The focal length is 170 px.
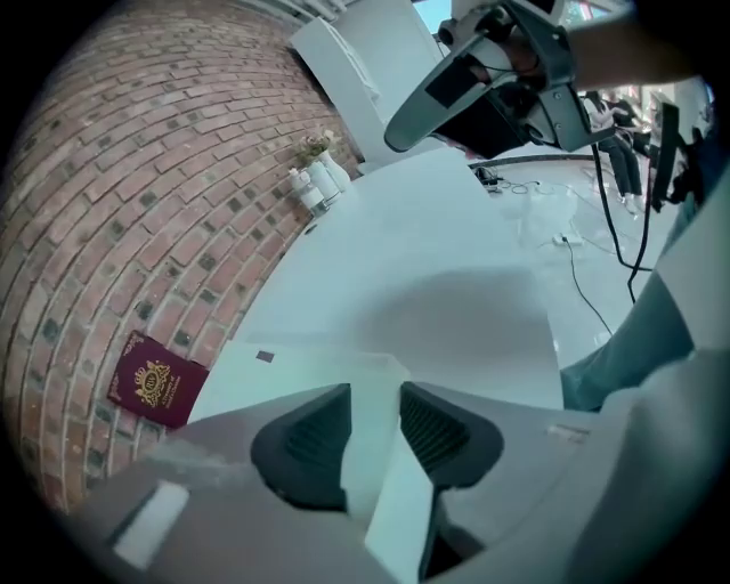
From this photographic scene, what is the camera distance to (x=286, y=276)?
0.432 meters

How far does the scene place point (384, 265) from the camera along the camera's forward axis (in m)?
0.279

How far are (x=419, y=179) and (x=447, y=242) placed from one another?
34.0 centimetres

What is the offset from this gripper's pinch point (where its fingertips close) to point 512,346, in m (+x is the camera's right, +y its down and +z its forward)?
(0.130, -0.004, 0.024)

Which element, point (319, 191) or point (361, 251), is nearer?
point (361, 251)

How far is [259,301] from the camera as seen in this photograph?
426 millimetres

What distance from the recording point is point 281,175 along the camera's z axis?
552 mm

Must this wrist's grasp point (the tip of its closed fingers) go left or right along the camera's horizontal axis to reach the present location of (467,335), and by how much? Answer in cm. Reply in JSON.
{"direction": "right", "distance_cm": 9.2}

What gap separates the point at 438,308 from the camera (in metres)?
0.194

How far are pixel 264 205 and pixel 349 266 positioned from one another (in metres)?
0.442

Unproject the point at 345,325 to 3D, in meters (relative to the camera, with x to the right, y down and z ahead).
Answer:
(-0.035, 0.044, 0.239)

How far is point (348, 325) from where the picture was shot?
0.236 meters

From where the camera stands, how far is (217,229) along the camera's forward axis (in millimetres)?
364

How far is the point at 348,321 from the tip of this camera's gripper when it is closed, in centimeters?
13.8

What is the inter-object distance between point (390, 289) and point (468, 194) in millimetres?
278

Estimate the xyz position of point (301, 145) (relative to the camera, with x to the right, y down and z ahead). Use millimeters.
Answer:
(-300, -660, 587)

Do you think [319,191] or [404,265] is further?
[319,191]

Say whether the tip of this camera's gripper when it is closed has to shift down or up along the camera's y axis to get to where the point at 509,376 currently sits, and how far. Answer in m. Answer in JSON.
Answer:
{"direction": "down", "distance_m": 0.021}

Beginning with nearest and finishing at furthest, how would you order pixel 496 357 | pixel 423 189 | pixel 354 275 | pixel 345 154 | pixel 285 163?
pixel 496 357
pixel 354 275
pixel 423 189
pixel 285 163
pixel 345 154

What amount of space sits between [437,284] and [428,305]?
32 millimetres

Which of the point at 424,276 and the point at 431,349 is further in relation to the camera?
the point at 424,276

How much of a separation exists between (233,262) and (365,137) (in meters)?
1.240

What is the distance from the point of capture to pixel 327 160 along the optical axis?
24.82 inches

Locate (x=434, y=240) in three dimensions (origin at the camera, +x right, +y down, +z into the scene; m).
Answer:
(0.105, -0.089, 0.263)

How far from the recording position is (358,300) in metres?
0.257

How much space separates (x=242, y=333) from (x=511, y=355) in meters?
0.516

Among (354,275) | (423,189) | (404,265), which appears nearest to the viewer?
(404,265)
